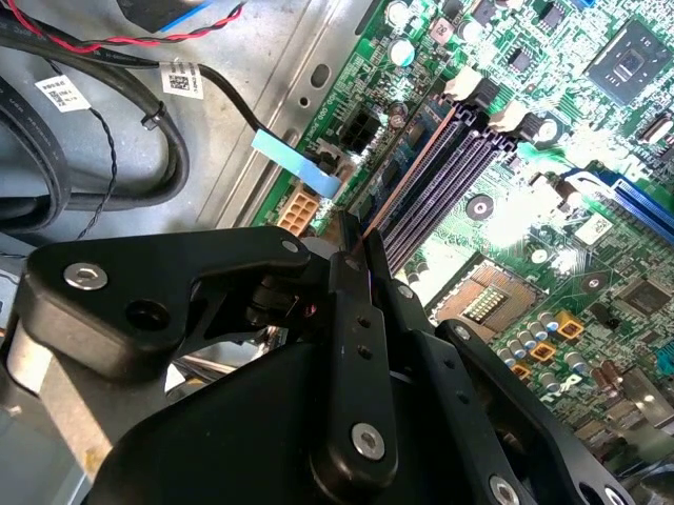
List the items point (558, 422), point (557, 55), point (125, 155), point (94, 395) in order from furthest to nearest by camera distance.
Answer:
point (125, 155) > point (557, 55) > point (558, 422) > point (94, 395)

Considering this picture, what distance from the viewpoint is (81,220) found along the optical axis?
197 millimetres

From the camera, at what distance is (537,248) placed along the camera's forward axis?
7.53 inches

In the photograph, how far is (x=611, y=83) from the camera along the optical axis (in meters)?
0.15

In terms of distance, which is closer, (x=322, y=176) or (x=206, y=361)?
(x=322, y=176)

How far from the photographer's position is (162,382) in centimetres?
7.1

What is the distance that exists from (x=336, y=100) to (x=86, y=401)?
129 mm

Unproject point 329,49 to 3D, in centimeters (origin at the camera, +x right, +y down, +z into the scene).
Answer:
(-0.3, -7.7, 15.8)

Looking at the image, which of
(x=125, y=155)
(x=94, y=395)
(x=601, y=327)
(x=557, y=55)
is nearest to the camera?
(x=94, y=395)

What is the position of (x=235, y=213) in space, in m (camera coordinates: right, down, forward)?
(-0.046, -0.018, 0.192)

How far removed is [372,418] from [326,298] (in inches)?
1.58

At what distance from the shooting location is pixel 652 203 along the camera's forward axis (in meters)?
0.17

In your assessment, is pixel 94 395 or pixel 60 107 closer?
pixel 94 395

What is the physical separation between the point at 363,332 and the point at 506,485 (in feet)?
0.12

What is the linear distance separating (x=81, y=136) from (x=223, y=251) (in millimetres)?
128

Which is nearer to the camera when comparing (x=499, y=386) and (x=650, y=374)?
(x=499, y=386)

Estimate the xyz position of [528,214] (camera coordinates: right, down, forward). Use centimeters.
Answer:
(8.5, -1.7, 18.2)

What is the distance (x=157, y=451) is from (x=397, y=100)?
0.14 m

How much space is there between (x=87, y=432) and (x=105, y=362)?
10 mm

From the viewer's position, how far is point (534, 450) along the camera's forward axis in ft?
0.29

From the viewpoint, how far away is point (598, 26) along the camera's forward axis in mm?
144

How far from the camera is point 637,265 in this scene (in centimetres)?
19.7

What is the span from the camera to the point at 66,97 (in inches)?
6.28
